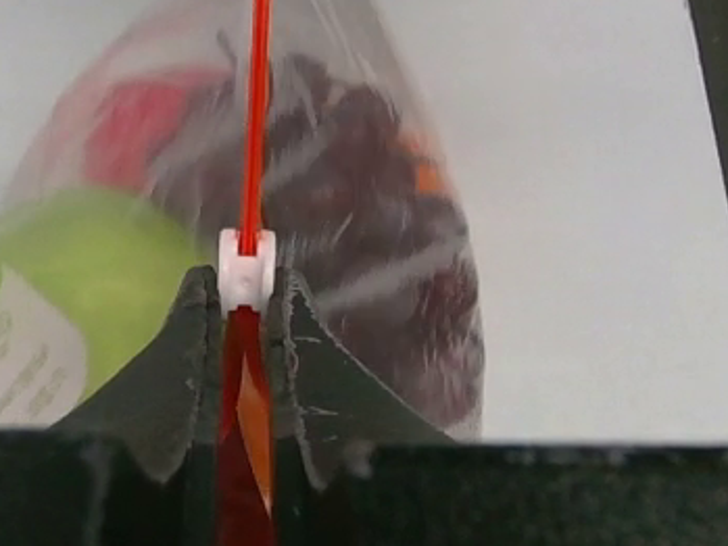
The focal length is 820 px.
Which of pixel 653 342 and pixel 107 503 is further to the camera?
pixel 653 342

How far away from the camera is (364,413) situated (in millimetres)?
86

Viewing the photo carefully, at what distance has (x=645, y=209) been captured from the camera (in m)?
0.345

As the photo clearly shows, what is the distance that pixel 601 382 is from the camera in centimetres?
34.8

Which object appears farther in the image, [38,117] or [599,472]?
[38,117]

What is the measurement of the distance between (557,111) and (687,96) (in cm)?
5.2

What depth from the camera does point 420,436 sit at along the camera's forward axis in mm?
82

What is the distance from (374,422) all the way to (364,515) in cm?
4.8

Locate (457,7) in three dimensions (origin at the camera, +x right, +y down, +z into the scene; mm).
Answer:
(39, -113, 341)

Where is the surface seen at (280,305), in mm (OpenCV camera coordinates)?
(-13, 5, 124)

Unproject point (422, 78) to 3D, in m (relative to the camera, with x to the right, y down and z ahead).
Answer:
(0.024, -0.083, 0.342)

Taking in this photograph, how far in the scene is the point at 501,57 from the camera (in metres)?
0.342

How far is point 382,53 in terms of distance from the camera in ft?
1.113

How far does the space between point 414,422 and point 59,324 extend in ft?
0.457

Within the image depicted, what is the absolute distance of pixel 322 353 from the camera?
10.4 centimetres

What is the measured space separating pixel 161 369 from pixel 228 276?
0.034 m

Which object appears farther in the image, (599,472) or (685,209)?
(685,209)

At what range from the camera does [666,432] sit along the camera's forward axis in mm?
350

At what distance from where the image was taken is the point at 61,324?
0.198m

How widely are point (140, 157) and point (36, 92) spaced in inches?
6.44

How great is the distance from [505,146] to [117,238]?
0.193 meters
